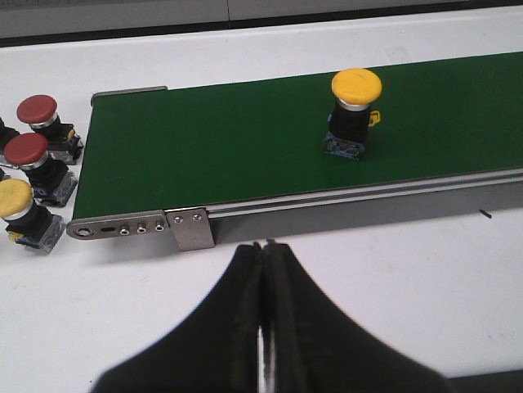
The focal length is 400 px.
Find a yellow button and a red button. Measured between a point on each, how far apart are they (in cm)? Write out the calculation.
Yellow button: at (356, 86), depth ≈ 31.7 cm
Red button: at (37, 110), depth ≈ 40.1 cm
Gap across the image ≈ 29.8 cm
Depth gap = 40.1 - 31.7 = 8.4 cm
Distance = sqrt(gap across the image^2 + depth gap^2) = sqrt(29.8^2 + 8.4^2) = 31.0 cm
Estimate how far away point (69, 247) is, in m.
0.394
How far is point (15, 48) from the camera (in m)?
0.585
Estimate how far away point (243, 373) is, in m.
0.062
